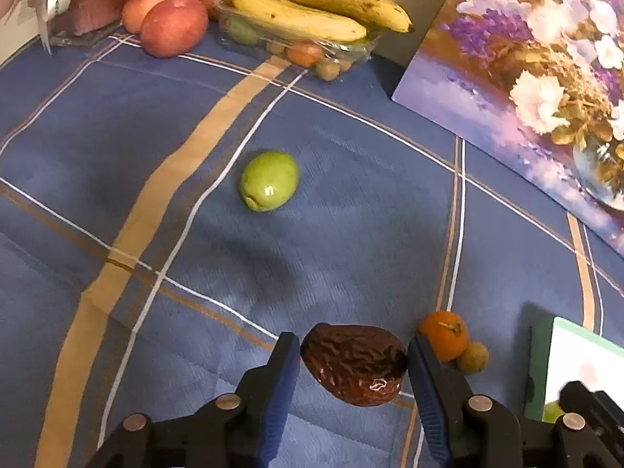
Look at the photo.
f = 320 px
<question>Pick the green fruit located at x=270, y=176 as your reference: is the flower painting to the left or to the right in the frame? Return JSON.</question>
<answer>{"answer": "right"}</answer>
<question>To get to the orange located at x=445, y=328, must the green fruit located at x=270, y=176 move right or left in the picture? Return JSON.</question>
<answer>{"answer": "right"}</answer>
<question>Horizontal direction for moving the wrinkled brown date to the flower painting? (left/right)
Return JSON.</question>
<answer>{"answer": "right"}</answer>
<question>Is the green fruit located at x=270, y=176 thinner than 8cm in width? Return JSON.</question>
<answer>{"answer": true}</answer>
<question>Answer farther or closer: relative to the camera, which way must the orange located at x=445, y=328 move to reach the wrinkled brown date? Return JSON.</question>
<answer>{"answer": "closer"}</answer>
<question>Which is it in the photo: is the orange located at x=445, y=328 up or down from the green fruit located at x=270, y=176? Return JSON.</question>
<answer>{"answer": "down"}</answer>
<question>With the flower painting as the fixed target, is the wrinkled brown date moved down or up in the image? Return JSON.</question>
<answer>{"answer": "up"}</answer>
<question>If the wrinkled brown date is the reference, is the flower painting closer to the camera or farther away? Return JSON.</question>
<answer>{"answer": "farther"}</answer>
